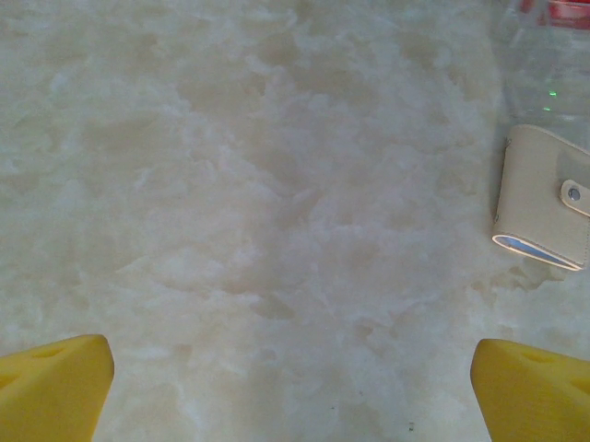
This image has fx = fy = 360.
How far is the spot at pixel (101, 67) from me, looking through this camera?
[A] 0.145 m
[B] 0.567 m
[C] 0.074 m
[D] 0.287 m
D
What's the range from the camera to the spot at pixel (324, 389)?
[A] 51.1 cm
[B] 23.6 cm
B
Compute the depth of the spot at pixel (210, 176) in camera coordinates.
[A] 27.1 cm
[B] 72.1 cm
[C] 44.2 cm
A
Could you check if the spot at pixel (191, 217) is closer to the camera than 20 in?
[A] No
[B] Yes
B
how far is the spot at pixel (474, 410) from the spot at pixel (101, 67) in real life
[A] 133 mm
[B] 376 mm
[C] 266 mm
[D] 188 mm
B
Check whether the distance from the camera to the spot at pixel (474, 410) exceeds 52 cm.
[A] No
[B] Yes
A
